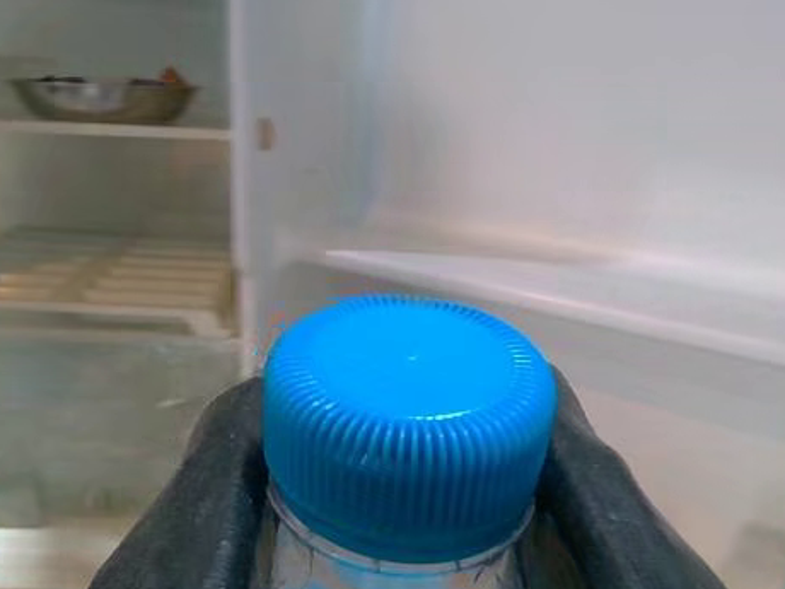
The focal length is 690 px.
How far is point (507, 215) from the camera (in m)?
0.329
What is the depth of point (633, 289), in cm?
28.6
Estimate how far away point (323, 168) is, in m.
0.343
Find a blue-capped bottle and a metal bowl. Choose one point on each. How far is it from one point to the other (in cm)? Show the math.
Blue-capped bottle: at (410, 408), depth ~ 6.4 cm
Metal bowl: at (57, 99), depth ~ 52.9 cm
Gap across the image ~ 30.9 cm
Depth gap = 52.9 - 6.4 = 46.5 cm
Distance = sqrt(gap across the image**2 + depth gap**2) = sqrt(30.9**2 + 46.5**2) = 55.8 cm
